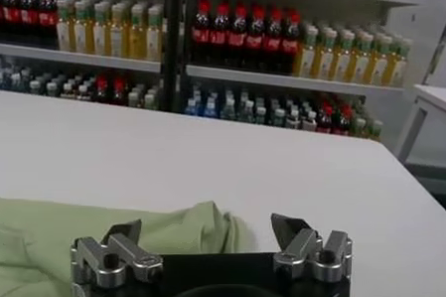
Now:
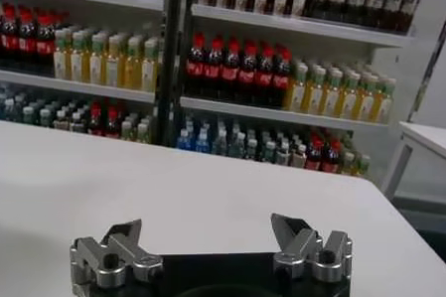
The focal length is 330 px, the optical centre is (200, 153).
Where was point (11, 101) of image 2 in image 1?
[17, 76]
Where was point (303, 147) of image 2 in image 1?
[313, 114]
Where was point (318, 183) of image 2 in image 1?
[327, 146]
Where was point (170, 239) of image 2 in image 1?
[176, 202]
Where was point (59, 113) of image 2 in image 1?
[65, 86]
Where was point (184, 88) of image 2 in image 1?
[190, 57]
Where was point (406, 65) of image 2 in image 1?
[423, 23]
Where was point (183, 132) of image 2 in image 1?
[190, 102]
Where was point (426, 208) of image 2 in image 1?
[440, 174]
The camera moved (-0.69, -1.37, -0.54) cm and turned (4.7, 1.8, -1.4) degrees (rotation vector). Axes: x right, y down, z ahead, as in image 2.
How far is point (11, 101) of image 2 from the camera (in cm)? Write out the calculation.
In image 1: (17, 76)
Lens distortion: small
Without the rotation = (17, 76) rotated by (-4.7, -1.8, 1.4) degrees = (8, 98)
Parallax in x = 8 - 11 = -3 px, too small to triangulate
Depth by eye ≈ 142.3 cm
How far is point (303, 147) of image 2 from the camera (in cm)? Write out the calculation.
In image 1: (313, 114)
Lens distortion: small
Without the rotation = (313, 114) rotated by (-4.7, -1.8, 1.4) degrees = (301, 144)
Parallax in y = 144 - 147 = -3 px, too small to triangulate
Depth by eye ≈ 142.7 cm
